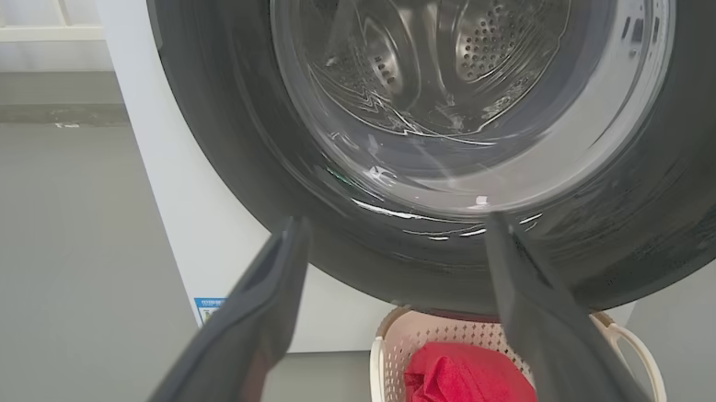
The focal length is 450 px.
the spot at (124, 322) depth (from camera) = 798 mm.
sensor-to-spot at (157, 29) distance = 397 mm.
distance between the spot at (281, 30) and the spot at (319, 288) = 332 mm.
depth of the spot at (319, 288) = 608 mm.
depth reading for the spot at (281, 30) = 431 mm.
